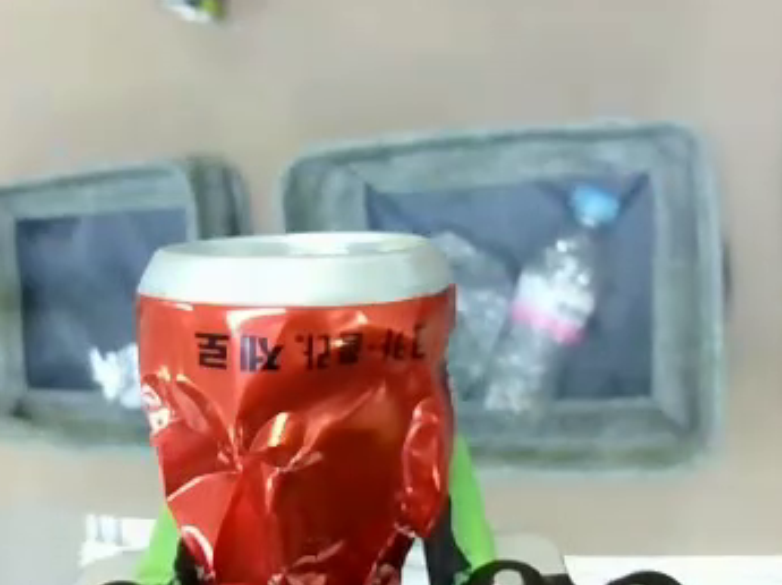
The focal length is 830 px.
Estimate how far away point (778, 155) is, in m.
0.498
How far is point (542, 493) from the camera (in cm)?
58.3
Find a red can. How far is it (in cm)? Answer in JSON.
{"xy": [300, 490], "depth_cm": 11.4}
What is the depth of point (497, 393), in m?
0.542
